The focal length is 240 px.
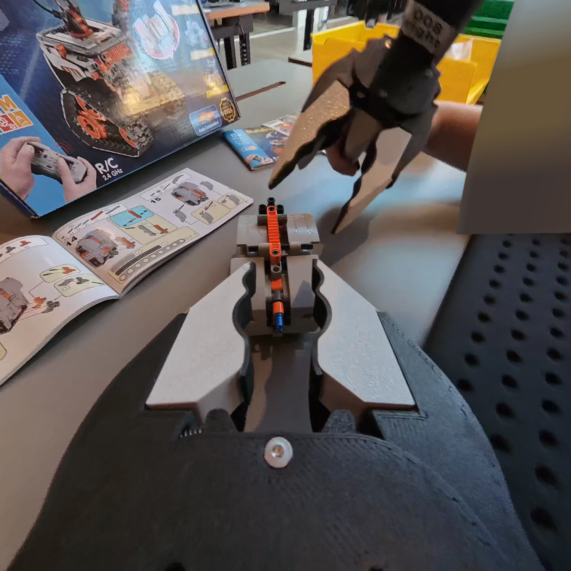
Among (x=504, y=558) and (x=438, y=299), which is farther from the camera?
(x=438, y=299)

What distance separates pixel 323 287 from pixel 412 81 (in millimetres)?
209

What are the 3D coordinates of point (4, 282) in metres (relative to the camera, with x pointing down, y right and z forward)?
(-0.003, -0.240, 0.205)

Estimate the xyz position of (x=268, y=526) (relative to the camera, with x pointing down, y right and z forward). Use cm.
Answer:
(4.1, -0.3, 4.1)

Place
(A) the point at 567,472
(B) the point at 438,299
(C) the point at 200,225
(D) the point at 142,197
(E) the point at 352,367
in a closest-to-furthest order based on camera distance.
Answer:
(E) the point at 352,367, (A) the point at 567,472, (B) the point at 438,299, (C) the point at 200,225, (D) the point at 142,197

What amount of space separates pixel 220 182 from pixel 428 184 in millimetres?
293

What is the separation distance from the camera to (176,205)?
0.293 metres

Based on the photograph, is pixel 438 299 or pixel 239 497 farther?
pixel 438 299

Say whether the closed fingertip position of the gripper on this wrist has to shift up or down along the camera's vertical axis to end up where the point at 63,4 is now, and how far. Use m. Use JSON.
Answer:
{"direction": "up", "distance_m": 0.251}

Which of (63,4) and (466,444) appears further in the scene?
(63,4)

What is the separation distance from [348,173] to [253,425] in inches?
10.37

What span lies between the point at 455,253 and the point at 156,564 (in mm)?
313

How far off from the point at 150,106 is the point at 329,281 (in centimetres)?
34.1

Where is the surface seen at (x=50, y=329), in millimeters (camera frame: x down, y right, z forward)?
(34, -178, 182)

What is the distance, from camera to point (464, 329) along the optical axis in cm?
18.6

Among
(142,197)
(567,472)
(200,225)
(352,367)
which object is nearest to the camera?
(352,367)

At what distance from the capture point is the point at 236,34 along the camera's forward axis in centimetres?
168.3

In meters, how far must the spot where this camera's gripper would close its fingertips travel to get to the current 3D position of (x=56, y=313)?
0.186

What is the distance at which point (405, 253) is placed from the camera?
0.259m

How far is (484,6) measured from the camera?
1059 millimetres

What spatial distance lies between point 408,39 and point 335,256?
186mm

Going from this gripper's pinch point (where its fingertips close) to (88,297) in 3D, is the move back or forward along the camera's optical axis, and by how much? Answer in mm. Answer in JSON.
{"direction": "forward", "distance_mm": 46}

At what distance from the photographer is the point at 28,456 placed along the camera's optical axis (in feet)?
0.483

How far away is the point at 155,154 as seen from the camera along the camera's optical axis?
1.021 feet

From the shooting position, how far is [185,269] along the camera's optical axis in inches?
9.33

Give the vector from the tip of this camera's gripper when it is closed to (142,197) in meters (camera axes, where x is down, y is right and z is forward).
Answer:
(-0.097, -0.179, 0.148)

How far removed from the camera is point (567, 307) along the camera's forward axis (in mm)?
197
